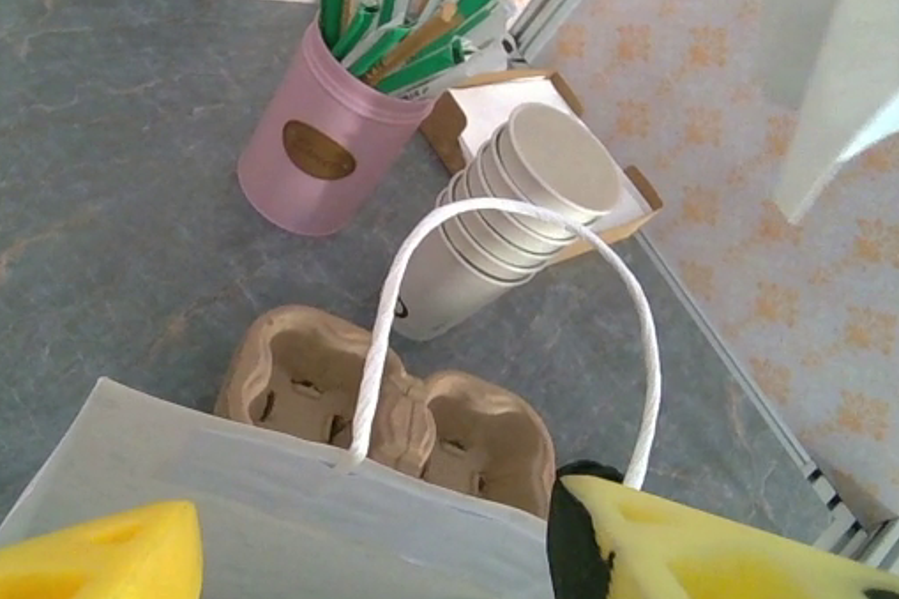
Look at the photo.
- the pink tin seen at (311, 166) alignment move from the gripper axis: 4.5 centimeters left, 8.9 centimeters down
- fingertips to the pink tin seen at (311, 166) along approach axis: 41.0 centimeters
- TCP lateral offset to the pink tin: 4.5 centimeters left
